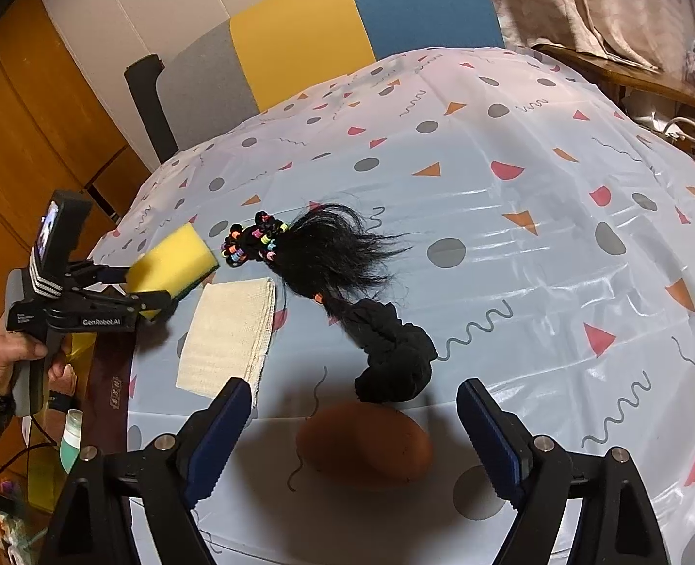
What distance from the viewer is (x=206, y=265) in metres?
0.28

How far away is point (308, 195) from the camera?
329mm

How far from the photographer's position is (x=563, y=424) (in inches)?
4.72

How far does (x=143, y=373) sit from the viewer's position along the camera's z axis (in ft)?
0.80

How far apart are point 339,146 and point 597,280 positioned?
0.36 meters

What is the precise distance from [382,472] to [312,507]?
65 mm

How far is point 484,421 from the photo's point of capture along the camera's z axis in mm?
82

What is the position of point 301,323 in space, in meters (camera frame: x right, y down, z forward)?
(-0.035, 0.031, 0.224)

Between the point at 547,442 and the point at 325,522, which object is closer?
the point at 547,442

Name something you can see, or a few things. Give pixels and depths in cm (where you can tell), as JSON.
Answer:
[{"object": "green bottle", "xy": [71, 440]}, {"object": "beige cloth", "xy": [230, 333], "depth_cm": 22.2}, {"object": "black scrunchie", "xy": [395, 357], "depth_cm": 14.4}, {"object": "patterned tablecloth", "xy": [525, 226], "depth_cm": 20.7}, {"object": "yellow sponge", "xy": [171, 260], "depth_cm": 27.5}]

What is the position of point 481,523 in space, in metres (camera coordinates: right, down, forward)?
(0.069, 0.124, 0.105)

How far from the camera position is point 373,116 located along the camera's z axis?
420 mm

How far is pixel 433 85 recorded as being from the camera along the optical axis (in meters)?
0.37

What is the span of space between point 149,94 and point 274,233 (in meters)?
1.14

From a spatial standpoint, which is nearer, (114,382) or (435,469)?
(435,469)

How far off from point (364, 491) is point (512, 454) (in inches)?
4.26

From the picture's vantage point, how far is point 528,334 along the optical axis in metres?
0.16

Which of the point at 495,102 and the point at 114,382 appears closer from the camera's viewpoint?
the point at 114,382
